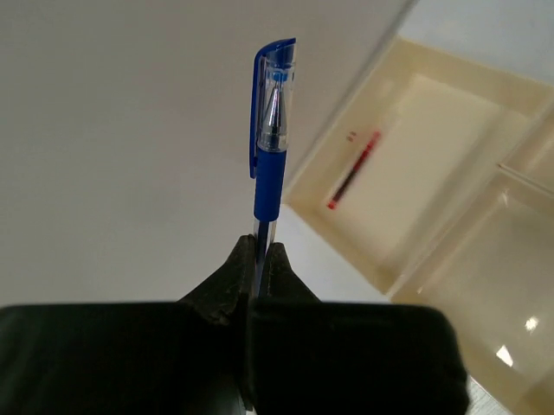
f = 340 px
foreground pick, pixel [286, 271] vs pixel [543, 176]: pixel [286, 271]
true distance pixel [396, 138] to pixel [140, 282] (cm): 36
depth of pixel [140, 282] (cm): 41
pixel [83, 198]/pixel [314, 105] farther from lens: pixel [314, 105]
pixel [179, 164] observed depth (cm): 35
